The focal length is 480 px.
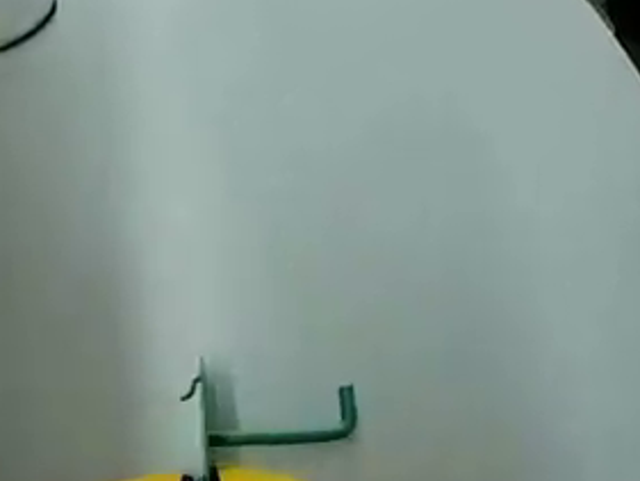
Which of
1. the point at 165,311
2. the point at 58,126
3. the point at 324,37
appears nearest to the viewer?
the point at 165,311

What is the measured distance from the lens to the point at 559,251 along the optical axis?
6.35 inches

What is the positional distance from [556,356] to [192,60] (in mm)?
172

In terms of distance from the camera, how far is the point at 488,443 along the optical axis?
0.131 meters

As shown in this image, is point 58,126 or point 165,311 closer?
point 165,311

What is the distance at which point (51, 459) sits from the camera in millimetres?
111

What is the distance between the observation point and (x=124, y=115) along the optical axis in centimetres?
16.2

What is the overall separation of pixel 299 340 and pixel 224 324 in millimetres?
22

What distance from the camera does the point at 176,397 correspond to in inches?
4.93

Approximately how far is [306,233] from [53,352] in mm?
86

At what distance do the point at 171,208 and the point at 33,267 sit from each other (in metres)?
0.050

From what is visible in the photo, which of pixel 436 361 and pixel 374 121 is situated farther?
pixel 374 121

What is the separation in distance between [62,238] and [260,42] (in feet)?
0.360

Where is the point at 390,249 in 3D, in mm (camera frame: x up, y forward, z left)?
(-3, 152, -23)

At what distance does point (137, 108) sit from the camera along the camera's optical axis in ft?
0.537

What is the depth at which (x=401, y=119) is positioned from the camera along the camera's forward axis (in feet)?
0.573

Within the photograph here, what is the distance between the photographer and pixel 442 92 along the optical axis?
0.603 feet

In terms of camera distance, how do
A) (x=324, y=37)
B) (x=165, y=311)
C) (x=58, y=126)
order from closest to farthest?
(x=165, y=311) → (x=58, y=126) → (x=324, y=37)

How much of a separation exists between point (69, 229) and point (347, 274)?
0.297 ft

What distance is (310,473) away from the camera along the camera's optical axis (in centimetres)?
12.2

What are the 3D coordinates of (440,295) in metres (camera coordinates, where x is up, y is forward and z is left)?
(-0.017, 0.148, -0.039)

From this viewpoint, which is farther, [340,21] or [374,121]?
[340,21]

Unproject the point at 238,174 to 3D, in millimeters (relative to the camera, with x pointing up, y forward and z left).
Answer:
(22, 157, 27)
